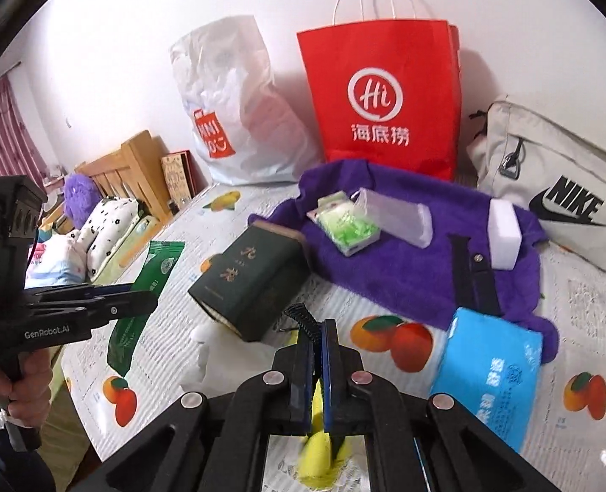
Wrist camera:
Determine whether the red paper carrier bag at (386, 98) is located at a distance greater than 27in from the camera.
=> No.
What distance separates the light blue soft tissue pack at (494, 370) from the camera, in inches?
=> 5.2in.
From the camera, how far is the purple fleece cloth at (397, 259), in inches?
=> 11.7in.
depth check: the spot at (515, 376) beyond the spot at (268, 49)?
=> No.
